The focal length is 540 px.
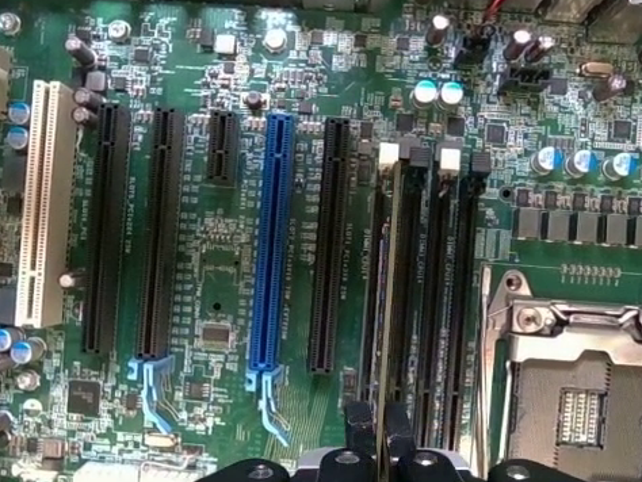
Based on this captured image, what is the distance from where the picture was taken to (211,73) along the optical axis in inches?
7.85

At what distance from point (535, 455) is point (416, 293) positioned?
0.072 meters

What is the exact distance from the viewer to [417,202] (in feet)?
0.618

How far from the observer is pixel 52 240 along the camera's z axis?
0.187 m

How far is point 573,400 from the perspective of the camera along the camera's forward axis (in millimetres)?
186

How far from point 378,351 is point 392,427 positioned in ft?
0.181

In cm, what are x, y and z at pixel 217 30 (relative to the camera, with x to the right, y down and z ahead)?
(-3.8, -7.8, 20.1)

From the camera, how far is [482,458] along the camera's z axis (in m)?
0.185

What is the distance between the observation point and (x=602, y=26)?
0.614 ft

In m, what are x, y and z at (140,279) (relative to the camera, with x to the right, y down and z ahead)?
(-0.066, 0.014, 0.197)

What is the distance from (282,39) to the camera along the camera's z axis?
0.650 ft

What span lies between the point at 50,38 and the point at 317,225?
0.122 meters

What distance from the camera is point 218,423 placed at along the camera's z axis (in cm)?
19.3

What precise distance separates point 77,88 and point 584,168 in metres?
0.180

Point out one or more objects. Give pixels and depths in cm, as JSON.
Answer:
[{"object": "processor socket", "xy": [584, 405], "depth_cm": 18.5}]
